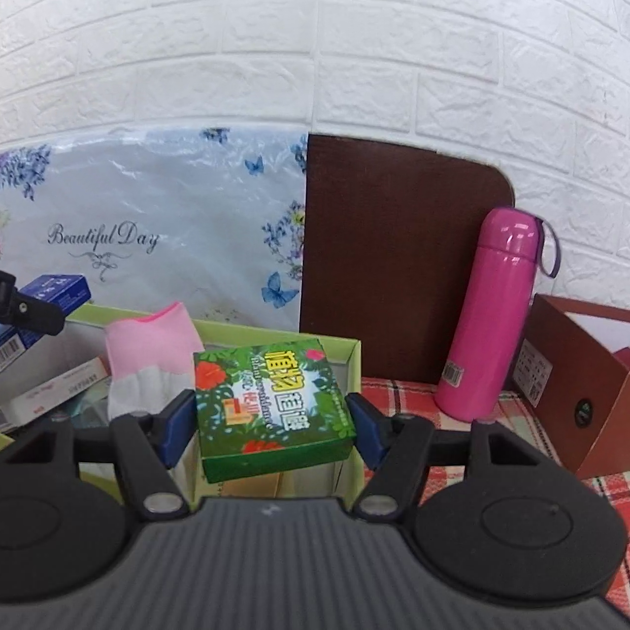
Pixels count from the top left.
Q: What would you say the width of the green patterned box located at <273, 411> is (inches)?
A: 2.0
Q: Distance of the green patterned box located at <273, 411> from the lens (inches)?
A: 4.9
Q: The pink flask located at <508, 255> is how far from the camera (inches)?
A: 10.4
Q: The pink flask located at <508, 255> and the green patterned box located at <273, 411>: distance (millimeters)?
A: 259
